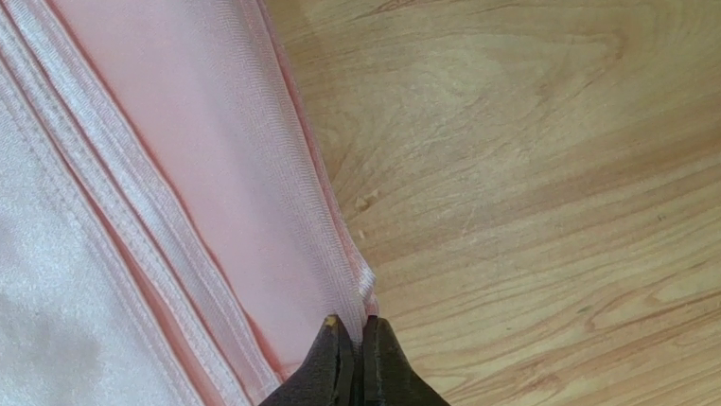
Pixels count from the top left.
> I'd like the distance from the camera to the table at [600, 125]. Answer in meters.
Close to 0.206 meters.
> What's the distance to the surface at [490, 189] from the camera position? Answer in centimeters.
The depth is 20.6 centimeters.
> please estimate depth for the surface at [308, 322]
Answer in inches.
The camera is 7.4 inches from the surface at [308, 322].
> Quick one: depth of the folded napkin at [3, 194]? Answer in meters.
Around 0.182 meters.
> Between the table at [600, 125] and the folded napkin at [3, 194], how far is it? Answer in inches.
Best guess: 7.4 inches.
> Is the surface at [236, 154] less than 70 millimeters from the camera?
No
